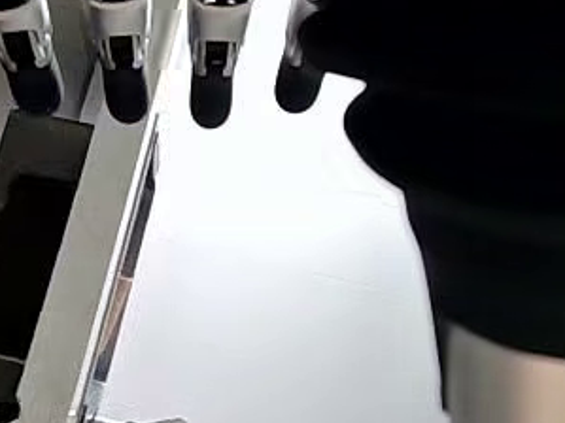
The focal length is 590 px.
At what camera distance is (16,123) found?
60.4 cm

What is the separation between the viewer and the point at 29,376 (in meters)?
0.529

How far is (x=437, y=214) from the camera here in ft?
0.264

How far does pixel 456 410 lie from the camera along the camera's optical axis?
3.96 inches

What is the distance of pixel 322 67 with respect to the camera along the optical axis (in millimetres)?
85

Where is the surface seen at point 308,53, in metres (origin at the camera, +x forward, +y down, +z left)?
(0.086, -0.023, -0.004)

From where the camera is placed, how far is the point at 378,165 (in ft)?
0.279

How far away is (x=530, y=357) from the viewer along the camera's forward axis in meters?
0.080

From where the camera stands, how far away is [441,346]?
0.322 feet

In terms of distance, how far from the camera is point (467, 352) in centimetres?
9.0
